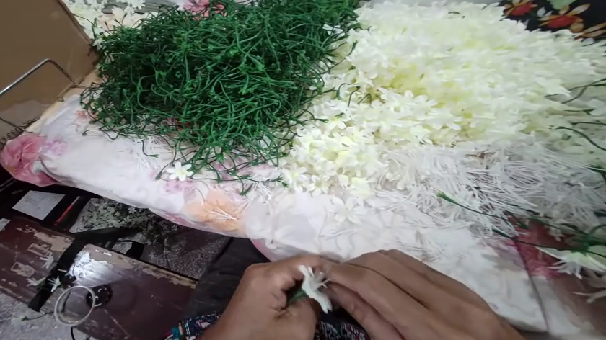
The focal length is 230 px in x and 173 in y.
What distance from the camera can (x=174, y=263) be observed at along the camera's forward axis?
35.93 inches

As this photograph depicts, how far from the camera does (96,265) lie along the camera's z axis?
40.7 centimetres

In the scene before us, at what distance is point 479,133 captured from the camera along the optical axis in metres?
0.322

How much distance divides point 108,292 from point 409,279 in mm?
546

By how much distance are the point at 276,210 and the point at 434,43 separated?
273mm

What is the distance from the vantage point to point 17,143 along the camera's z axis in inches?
8.02

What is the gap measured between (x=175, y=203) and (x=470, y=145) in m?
0.312

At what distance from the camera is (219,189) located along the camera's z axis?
0.258 m

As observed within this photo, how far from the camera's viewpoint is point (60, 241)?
40.9 centimetres

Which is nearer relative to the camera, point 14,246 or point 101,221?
point 14,246

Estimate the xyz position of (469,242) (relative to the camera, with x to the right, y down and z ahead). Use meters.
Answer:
(0.137, 0.082, 0.288)

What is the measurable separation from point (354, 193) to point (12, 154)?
0.452 m

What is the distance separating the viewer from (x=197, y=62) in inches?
9.22

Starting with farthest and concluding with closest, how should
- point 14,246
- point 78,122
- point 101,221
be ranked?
1. point 101,221
2. point 14,246
3. point 78,122

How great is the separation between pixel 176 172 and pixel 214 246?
852 millimetres

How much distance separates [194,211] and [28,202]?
4.717 ft

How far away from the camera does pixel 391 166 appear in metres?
0.296

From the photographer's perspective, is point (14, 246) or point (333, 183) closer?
point (333, 183)

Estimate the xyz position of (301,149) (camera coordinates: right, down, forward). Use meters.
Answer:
(-0.003, -0.030, 0.268)

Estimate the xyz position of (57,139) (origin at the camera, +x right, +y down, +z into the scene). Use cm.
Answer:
(-33.9, -5.2, 22.6)

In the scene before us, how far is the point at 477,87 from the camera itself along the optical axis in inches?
11.73

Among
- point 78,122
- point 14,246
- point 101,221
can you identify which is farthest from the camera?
point 101,221
